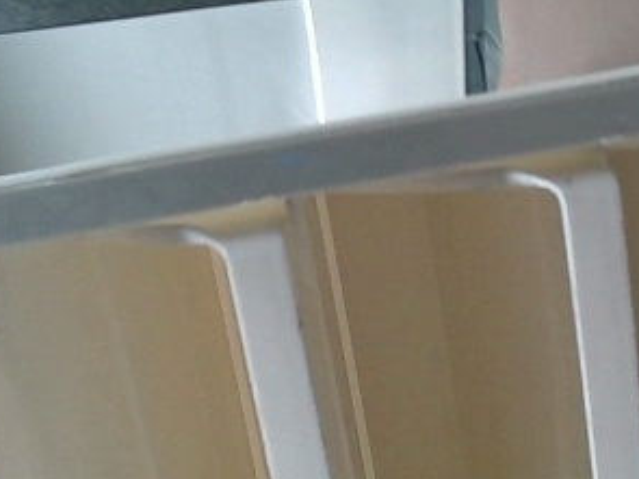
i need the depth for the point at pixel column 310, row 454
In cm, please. Approximately 17.1cm
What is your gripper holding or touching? Nothing that I can see
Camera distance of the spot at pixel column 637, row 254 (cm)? Approximately 16.9cm
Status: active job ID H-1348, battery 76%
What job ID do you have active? H-1348
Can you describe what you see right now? I see a close-up, slightly blurry view of a slanted grey bar with pale, round-cornered uprights below it, tan panels between them, and pale surfaces above.
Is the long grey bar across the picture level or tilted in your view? It is tilted, rising towards the right.
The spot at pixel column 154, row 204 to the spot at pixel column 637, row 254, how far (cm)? Approximately 9.7cm
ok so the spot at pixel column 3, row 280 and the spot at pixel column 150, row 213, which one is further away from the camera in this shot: The spot at pixel column 3, row 280
